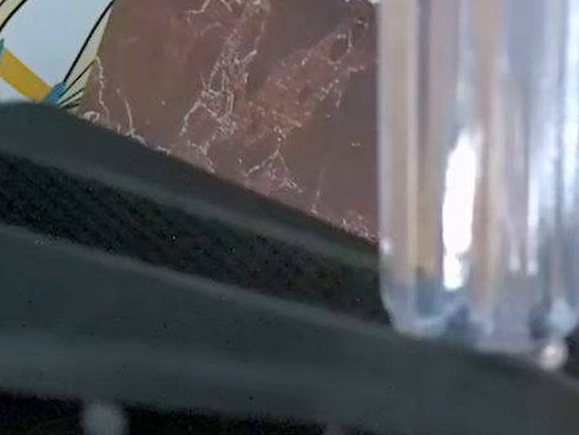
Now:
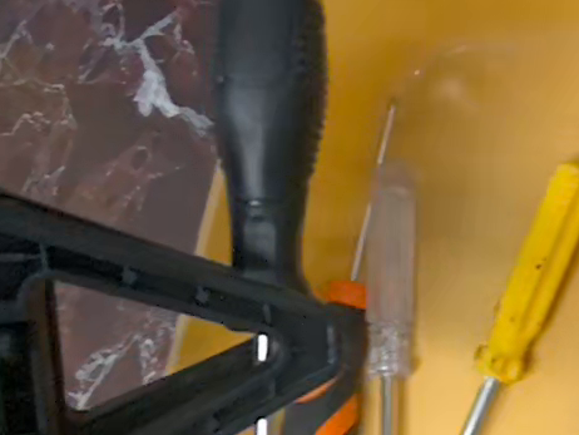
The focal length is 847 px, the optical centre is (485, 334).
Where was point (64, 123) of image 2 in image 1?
[257, 3]
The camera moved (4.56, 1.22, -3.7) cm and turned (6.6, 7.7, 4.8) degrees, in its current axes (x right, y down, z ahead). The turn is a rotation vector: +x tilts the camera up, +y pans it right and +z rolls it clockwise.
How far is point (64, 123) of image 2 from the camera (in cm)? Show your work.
Match in image 1: (257, 3)
Lens distortion: small, but non-square pixels can throw off triangulation
Estimated depth ≈ 46.3 cm
